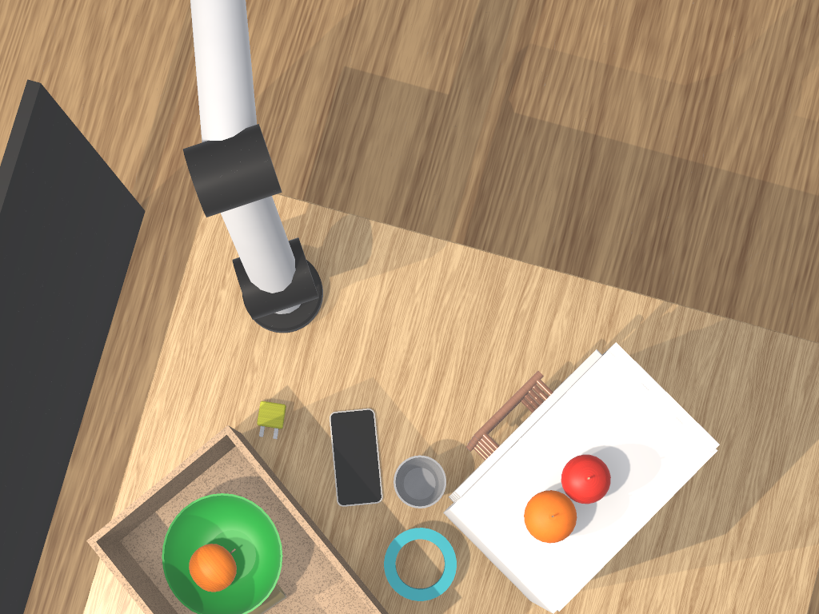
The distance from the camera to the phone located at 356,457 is 281 centimetres.
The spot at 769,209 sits 359 centimetres from the camera.
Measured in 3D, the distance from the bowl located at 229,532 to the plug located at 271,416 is 19 centimetres.
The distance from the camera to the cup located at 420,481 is 281 centimetres.
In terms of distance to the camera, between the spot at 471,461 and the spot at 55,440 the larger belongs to the spot at 55,440.
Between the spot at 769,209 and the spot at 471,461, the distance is 108 centimetres.
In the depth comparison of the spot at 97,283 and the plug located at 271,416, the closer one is the plug located at 271,416.
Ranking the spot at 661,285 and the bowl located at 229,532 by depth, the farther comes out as the spot at 661,285.
